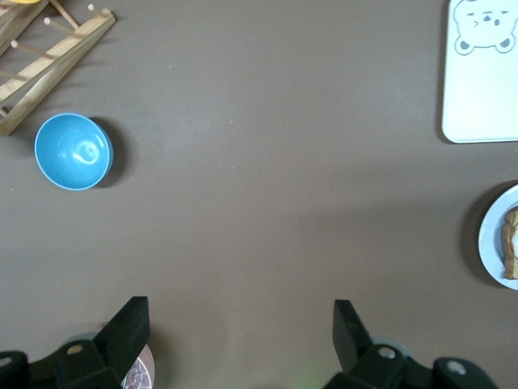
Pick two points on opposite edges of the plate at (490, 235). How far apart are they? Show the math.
Real span ≈ 15.9 cm
Edges: (498, 198), (498, 281)
Span in pixels = 281 − 198 = 83 px
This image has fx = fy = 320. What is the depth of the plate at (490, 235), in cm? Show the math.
Distance = focal length × real span / span in pixels = 320 × 15.9 / 83 = 61.3 cm
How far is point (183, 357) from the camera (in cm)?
66.3
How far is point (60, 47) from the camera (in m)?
0.521
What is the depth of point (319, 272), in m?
0.627
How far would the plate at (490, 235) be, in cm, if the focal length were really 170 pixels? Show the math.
Distance = focal length × real span / span in pixels = 170 × 15.9 / 83 = 32.6 cm
